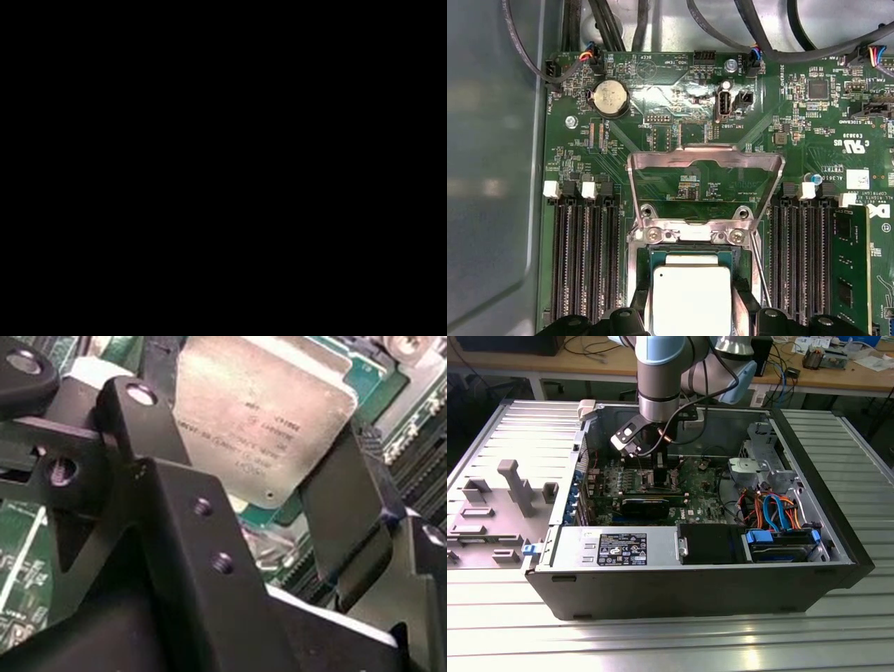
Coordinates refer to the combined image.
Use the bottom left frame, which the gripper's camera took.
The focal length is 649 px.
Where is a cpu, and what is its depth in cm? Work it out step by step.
Location: (280, 390)
Edges: (180, 353), (332, 441)
Size in the image = sqrt((332 - 180)^2 + (441 - 353)^2) = 176 px
Real size ≈ 4.0 cm
Depth = focal length * real size / size in the image = 649 * 4.0 / 176 = 14.8 cm
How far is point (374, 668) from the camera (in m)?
0.09
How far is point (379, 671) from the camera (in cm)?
8.6
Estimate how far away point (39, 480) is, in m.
0.10
